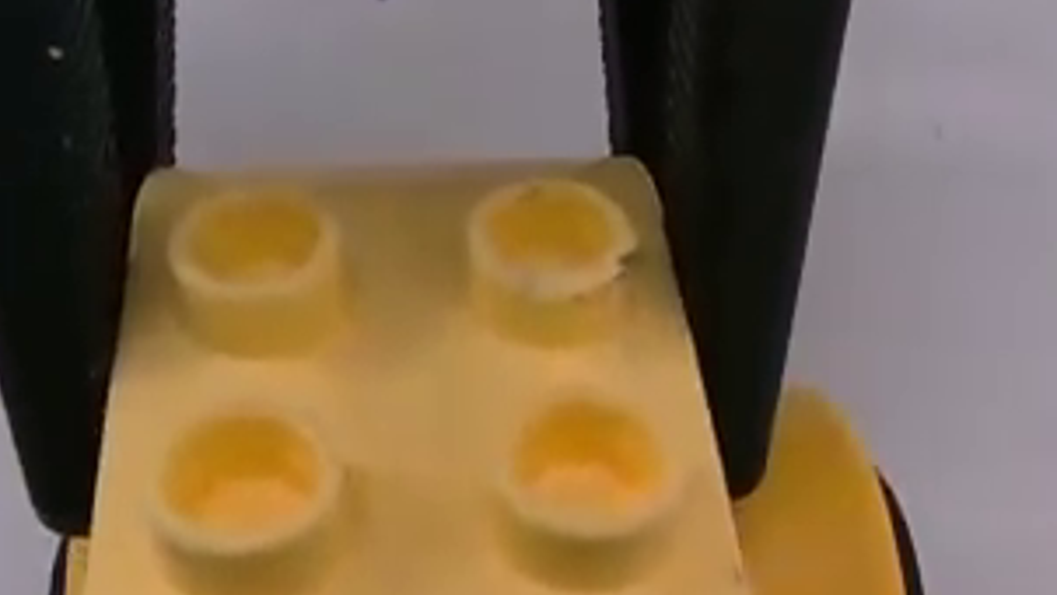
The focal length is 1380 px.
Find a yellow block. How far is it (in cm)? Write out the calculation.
Position in the image: (414, 579)
Opposite edges: (95, 517), (724, 497)
Apparent span = √((724 − 95)² + (517 − 497)²) = 629 px
Real span ≈ 3.2 cm
Depth = focal length × real span / apparent span = 1380 × 3.2 / 629 = 7.0 cm
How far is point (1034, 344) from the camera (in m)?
0.147
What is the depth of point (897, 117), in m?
0.173
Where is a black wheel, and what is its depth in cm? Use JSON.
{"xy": [911, 572], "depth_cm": 9.9}
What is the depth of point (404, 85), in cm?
17.7
